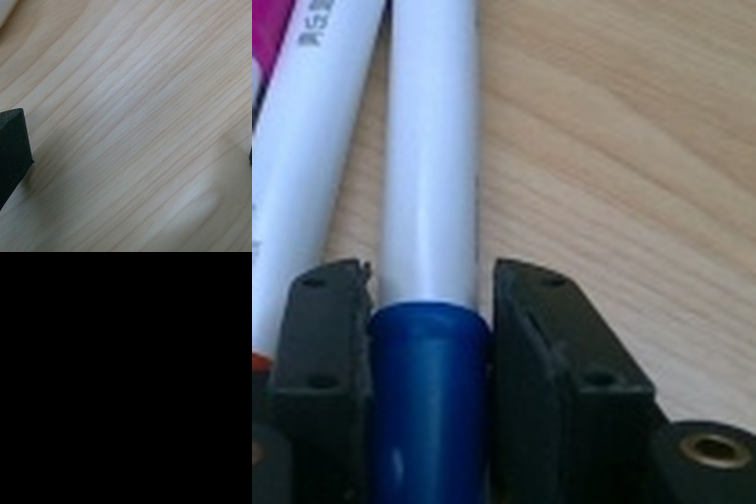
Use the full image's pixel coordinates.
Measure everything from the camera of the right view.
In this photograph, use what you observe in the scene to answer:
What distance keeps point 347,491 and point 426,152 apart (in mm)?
51

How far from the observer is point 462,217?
100 millimetres

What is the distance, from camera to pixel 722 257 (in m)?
0.132

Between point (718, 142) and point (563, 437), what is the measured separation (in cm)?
8.7

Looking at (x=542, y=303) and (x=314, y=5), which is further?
(x=314, y=5)

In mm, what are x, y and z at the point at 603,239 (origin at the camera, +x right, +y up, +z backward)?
(15, 2, -130)

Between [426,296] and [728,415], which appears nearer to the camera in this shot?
[426,296]

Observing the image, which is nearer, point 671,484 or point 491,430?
point 671,484

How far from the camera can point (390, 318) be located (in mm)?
89

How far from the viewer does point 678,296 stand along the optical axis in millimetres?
127

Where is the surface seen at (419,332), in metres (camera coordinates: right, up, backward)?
(-0.010, -0.009, -0.087)

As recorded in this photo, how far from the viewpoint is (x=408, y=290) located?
0.093m

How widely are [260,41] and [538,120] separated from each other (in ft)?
0.161

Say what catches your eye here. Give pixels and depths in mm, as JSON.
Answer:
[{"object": "blue marker", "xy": [423, 502], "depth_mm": 79}, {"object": "orange-capped marker", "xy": [275, 163], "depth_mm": 102}]

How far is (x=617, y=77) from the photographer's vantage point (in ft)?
0.484

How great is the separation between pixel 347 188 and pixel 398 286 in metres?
0.036

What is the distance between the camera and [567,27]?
152 mm

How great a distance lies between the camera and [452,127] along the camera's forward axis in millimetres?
109
